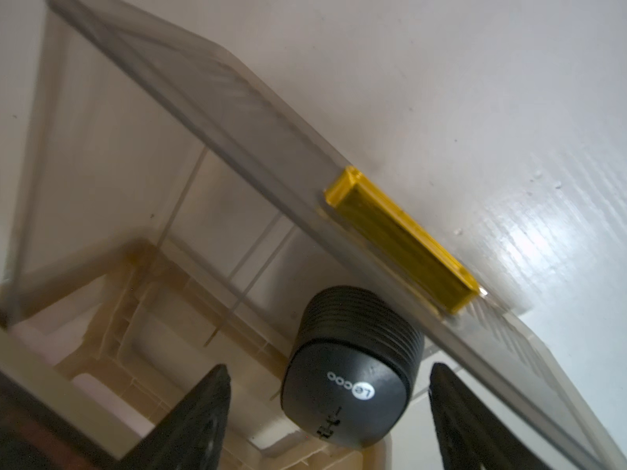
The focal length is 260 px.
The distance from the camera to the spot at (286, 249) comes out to 14.9 cm.
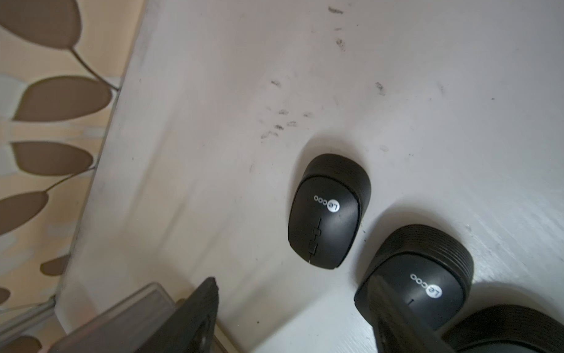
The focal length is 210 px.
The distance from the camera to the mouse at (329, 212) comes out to 16.1 cm.
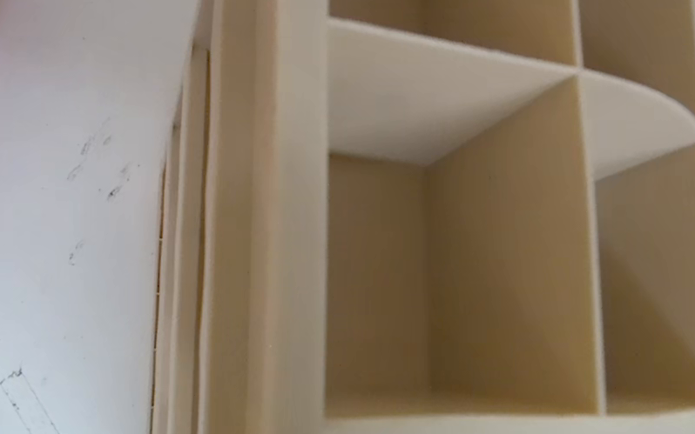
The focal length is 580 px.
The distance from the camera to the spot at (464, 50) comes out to 12.8 cm.
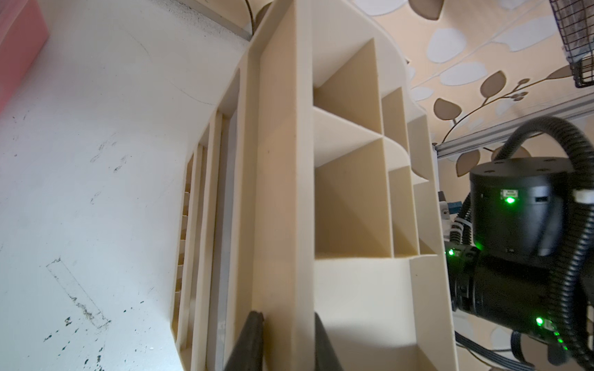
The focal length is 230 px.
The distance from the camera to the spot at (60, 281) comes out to 22.7 cm.
